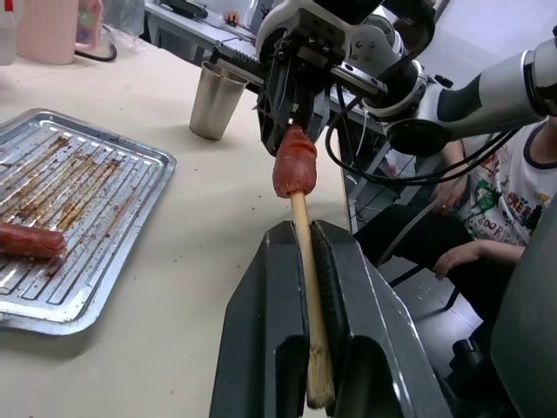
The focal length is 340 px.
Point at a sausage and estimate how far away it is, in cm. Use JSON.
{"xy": [294, 163], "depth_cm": 12.5}
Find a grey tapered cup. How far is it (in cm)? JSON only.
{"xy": [215, 102], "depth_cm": 41.5}
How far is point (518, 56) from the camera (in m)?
0.322
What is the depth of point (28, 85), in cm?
36.5
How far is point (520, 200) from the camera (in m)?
1.112
